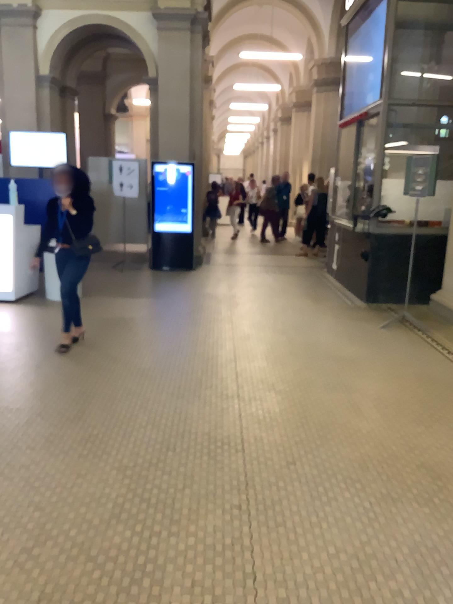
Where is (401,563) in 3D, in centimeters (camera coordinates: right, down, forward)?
(71, 109, 206)

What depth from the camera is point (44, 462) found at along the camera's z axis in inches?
106

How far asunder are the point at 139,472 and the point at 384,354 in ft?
8.86

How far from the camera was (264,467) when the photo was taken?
2.73m

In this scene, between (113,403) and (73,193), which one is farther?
(73,193)

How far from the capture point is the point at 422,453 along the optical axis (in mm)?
2906

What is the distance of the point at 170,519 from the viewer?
2287mm

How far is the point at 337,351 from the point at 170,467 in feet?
7.62

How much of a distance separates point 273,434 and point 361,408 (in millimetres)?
741

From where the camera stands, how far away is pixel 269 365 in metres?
4.22

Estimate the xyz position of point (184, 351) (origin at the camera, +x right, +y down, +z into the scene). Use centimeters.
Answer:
(-37, 50, 451)

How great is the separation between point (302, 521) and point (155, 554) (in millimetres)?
670

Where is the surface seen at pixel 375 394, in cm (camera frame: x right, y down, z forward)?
(109, 72, 370)

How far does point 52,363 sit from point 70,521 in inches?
81.2

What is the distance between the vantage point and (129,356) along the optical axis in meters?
4.36

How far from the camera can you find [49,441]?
2922 mm

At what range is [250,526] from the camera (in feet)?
7.40

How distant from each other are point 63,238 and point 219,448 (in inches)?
99.1

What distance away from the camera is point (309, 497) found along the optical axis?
2.47 meters
